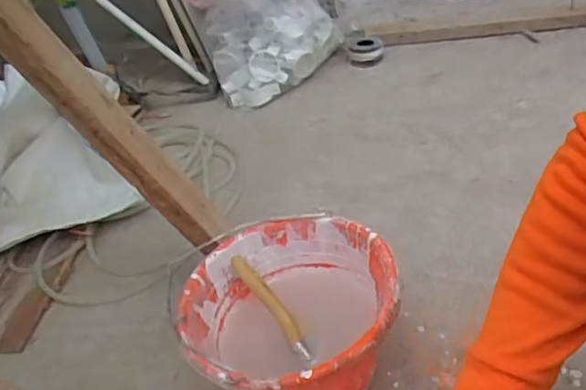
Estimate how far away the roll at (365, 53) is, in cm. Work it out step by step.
Endpoints: (346, 51), (384, 51)
Physical size ~ 9.0 cm
Size in the image = 384 - 346 = 38 px
Focal length ~ 560 px
Distance = focal length * physical size / size in the image = 560 * 9.0 / 38 = 132.6 cm
